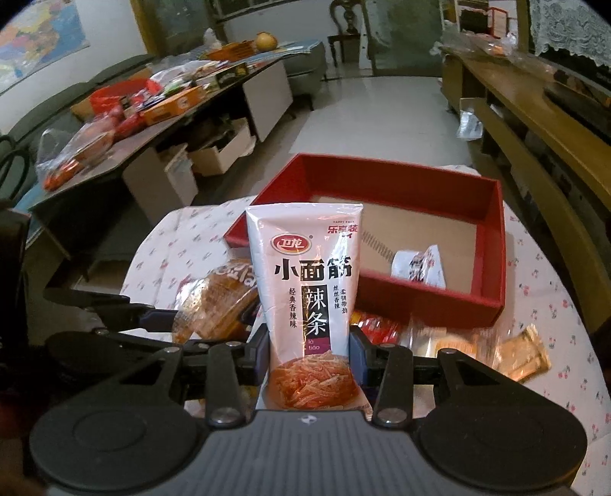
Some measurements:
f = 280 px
| camera-to-point at 424,173 distance | 13.0 inches |
| further back: the point at 508,228 or the point at 373,313 | The point at 508,228 |
| Distance (the point at 508,228, the point at 182,261) | 18.9 inches |
| d(the point at 424,173, the point at 367,152) | 33.6 inches |
| line length the point at 373,313 to the point at 430,81 | 95.5 inches |
| nearest to cam (the point at 430,81|the point at 182,261) | The point at 182,261 |
| farther-by the point at 339,119 vs the point at 367,152 | 12.3 inches |
